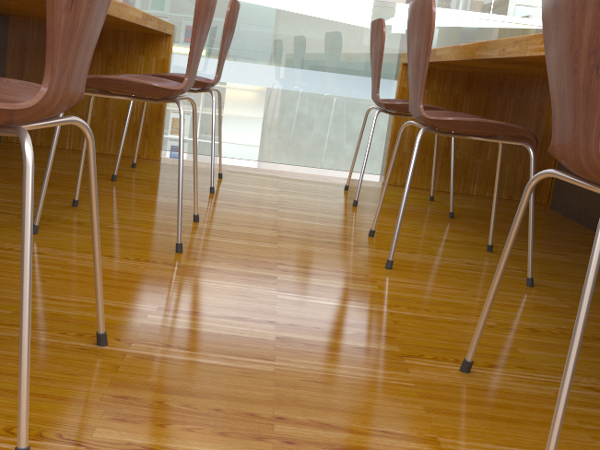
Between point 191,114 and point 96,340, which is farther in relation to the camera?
point 191,114

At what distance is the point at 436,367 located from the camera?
1418 millimetres

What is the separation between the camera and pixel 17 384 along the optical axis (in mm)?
1099

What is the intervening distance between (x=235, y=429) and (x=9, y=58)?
9.57ft

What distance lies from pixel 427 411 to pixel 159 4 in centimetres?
283

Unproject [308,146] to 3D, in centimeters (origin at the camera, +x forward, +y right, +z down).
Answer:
(382, 4, -37)

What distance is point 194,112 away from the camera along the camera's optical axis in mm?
2266

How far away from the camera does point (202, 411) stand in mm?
1105

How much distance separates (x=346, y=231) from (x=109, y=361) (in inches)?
54.5

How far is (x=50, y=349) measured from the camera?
124cm

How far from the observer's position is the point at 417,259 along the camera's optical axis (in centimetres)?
227

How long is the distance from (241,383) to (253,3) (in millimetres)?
2742

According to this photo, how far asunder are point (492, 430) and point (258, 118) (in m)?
2.74

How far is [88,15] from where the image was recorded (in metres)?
0.99

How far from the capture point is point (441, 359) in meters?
1.47

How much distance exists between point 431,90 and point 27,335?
3.10 metres

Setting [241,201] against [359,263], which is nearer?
[359,263]

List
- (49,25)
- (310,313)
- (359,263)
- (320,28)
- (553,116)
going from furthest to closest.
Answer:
(320,28) > (359,263) > (310,313) > (553,116) > (49,25)

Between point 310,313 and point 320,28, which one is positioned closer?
point 310,313

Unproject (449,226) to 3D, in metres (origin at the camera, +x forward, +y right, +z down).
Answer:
(2.90, 0.52, 0.00)

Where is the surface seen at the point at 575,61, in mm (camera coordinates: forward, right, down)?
(1109, 364, -217)

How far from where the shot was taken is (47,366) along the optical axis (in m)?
1.18

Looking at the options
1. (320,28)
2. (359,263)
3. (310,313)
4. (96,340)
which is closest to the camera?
(96,340)
